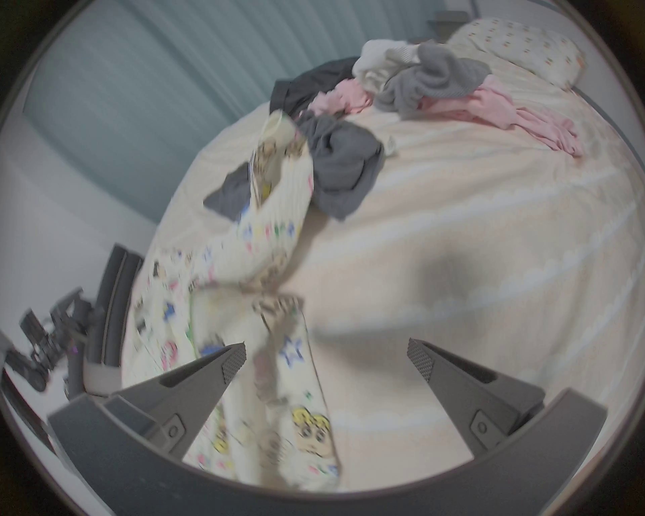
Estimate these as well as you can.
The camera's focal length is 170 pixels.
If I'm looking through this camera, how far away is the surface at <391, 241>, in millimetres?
About 147 mm.

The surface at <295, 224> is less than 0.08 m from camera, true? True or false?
False.

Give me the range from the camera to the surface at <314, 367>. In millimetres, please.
About 129 mm.

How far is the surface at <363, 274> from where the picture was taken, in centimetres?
About 14.7 cm.

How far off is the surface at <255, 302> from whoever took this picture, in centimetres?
About 13.3 cm.

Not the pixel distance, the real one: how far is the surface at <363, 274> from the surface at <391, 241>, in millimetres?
About 39 mm.

